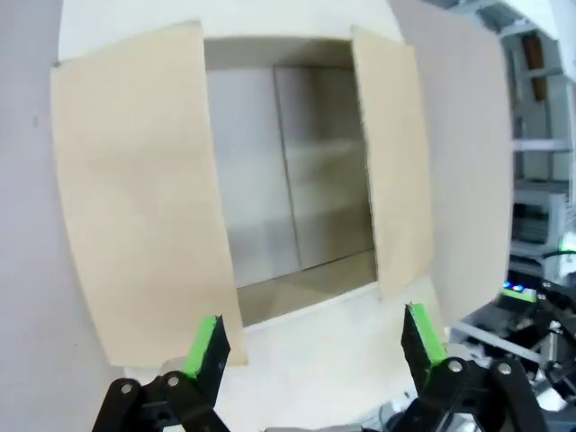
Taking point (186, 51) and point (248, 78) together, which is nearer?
point (186, 51)

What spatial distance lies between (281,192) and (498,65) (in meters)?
0.599

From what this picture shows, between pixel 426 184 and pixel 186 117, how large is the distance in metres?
0.262

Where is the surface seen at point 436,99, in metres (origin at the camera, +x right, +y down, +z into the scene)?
(0.250, -0.204, 0.483)

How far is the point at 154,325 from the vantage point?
0.221m

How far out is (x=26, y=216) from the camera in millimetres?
268

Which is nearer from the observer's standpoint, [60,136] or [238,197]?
[60,136]

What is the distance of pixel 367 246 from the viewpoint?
45.0cm

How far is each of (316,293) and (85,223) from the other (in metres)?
0.229

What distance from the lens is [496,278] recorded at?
0.634 metres

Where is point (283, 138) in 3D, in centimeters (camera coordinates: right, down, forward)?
(-0.6, -9.8, 37.7)

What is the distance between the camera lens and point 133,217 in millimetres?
207

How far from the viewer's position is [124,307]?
21.8 cm

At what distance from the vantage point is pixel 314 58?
1.116 ft

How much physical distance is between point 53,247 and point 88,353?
0.131m

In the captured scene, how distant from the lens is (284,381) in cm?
28.4

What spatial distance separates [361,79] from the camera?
0.247 m

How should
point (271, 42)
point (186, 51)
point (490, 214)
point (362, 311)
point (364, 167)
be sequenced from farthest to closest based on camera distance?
point (490, 214)
point (364, 167)
point (362, 311)
point (271, 42)
point (186, 51)

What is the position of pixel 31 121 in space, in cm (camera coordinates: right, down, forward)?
(-27.0, -10.5, 25.7)

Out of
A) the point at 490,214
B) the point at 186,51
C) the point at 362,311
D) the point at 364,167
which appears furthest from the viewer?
the point at 490,214

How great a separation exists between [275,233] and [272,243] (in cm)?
1.3

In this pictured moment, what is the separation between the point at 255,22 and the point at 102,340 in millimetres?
295

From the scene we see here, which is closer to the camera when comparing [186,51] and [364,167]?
[186,51]
